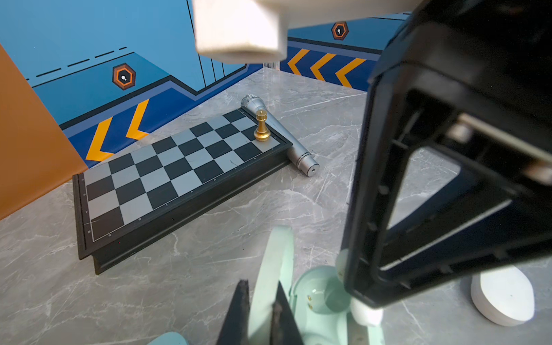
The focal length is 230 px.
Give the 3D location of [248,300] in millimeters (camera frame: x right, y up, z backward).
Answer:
(-10, -42, -82)

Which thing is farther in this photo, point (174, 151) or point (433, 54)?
point (174, 151)

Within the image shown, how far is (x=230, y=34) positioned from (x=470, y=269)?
10.6cm

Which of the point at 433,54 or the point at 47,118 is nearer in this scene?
the point at 433,54

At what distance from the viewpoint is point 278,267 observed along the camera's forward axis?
0.090 m

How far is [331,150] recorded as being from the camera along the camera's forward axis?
430mm

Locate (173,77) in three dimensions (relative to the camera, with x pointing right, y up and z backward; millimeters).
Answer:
(-241, 207, -507)

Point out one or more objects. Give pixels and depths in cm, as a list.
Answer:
- chessboard (170, 171): 34.1 cm
- microphone (300, 157): 37.4 cm

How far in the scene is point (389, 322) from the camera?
0.804 ft

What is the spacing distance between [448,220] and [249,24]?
10.4cm

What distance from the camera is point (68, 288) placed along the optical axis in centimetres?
26.1

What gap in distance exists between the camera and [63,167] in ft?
1.284

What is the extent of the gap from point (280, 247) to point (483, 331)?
271 millimetres

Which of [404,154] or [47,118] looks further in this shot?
[47,118]

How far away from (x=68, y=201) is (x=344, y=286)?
0.447m

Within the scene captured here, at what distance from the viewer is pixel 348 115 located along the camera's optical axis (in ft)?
1.680

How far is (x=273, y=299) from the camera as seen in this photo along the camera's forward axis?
81 mm

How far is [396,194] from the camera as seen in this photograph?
0.074 metres
